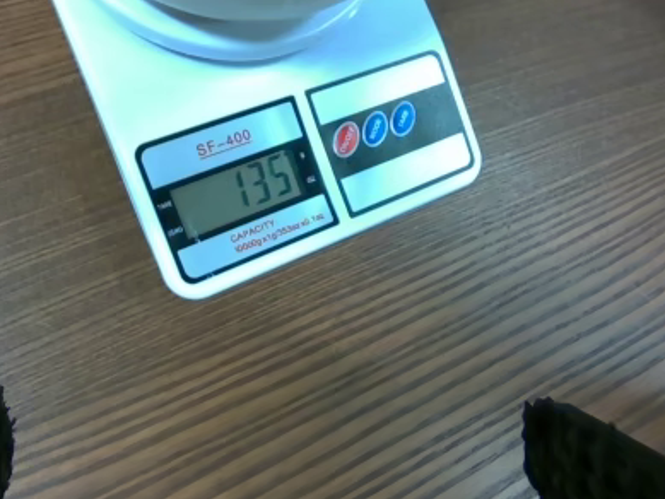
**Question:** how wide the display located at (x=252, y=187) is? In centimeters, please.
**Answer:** 1.9 centimeters.

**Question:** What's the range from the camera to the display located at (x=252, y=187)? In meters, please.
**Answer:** 0.218 meters.

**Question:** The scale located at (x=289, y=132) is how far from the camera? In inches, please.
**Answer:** 8.8 inches.

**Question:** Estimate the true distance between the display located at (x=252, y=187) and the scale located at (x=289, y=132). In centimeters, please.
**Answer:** 2.7 centimeters.

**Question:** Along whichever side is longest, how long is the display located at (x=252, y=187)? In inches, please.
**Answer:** 1.9 inches.

